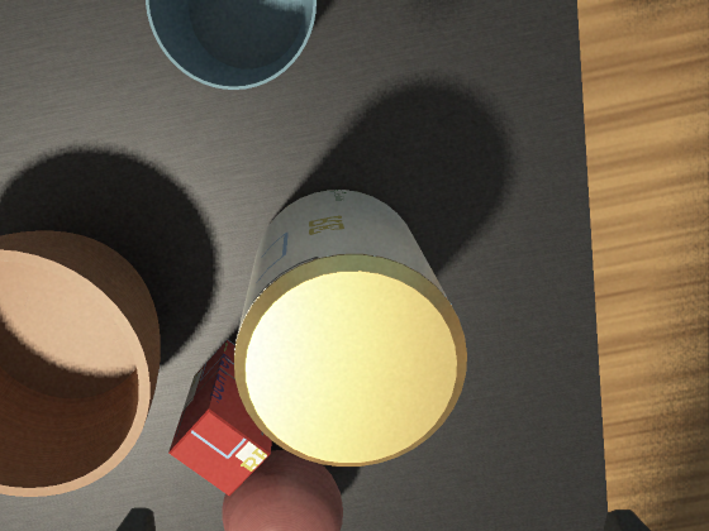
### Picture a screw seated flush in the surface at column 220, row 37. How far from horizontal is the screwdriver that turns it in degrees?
About 90°

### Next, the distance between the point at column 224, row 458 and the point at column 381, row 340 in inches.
About 3.7in

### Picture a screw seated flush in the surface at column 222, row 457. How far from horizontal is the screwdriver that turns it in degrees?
About 90°

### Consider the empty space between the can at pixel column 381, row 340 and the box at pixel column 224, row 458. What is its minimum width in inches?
About 0.9in

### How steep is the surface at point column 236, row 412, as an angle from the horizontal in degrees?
About 90°

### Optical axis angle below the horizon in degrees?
About 73°

